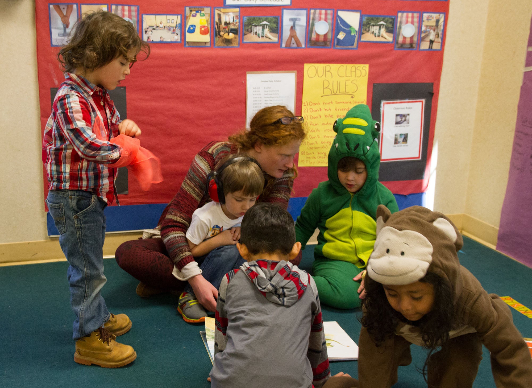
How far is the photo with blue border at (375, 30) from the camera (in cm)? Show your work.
Edge pixels: (361, 28), (394, 28)
Actual span ≈ 17.9 cm
Apparent span = 394 - 361 = 33 px
Focal length ≈ 490 px
Depth = focal length · actual span / apparent span = 490 · 17.9 / 33 = 265.8 cm
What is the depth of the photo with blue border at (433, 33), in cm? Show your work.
Edge pixels: (434, 12), (430, 50)
Actual span ≈ 21.2 cm
Apparent span = √((434 - 430)² + (50 - 12)²) = 38 px
Depth = focal length · actual span / apparent span = 490 · 21.2 / 38 = 273.4 cm
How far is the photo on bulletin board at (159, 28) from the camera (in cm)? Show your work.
Edge pixels: (142, 28), (181, 28)
Actual span ≈ 18.6 cm
Apparent span = 181 - 142 = 39 px
Depth = focal length · actual span / apparent span = 490 · 18.6 / 39 = 233.7 cm
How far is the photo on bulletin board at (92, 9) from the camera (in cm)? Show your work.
Edge pixels: (80, 10), (108, 9)
Actual span ≈ 12.6 cm
Apparent span = √((108 - 80)² + (10 - 9)²) = 28 px
Depth = focal length · actual span / apparent span = 490 · 12.6 / 28 = 220.5 cm
